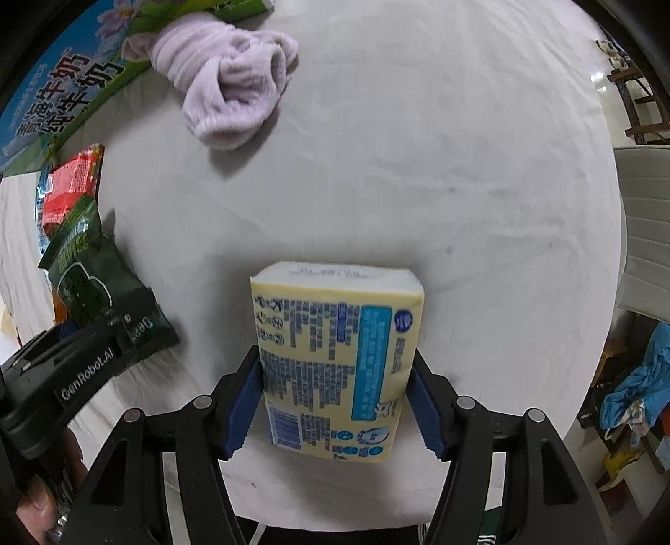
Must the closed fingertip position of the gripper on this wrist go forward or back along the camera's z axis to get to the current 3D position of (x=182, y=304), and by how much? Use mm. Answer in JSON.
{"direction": "forward", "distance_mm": 43}

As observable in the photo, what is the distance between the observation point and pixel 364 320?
9.2 centimetres

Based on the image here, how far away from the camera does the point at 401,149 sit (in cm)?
13.1

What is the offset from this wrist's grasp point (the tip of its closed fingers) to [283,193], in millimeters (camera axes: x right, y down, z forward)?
(-32, -91, 17)

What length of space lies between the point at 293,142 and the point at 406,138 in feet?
0.22

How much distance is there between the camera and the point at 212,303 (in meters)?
0.17

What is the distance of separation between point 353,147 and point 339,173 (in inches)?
0.71

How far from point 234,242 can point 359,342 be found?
0.11 metres

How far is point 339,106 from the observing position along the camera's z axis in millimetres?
128

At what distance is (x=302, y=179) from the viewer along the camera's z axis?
0.470ft

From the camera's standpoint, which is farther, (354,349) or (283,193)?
(283,193)

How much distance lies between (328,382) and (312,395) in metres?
0.01

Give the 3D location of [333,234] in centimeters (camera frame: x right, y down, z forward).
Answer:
(-0.2, -2.8, 14.8)

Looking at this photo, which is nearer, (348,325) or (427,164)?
(348,325)

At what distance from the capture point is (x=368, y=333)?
0.304 feet

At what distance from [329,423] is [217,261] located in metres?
0.12

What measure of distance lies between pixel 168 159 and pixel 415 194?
0.18 metres

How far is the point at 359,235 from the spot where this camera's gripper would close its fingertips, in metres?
0.07

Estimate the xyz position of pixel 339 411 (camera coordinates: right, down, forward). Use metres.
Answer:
(0.002, 0.058, 0.105)

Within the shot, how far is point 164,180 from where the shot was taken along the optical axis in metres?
0.15

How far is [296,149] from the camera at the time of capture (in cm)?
13.9

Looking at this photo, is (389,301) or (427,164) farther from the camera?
(427,164)

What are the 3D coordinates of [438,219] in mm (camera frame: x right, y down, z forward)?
(59, -37, 137)

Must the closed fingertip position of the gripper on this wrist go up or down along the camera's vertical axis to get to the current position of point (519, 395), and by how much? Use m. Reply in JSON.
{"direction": "down", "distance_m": 0.055}

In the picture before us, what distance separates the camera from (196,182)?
0.493 ft
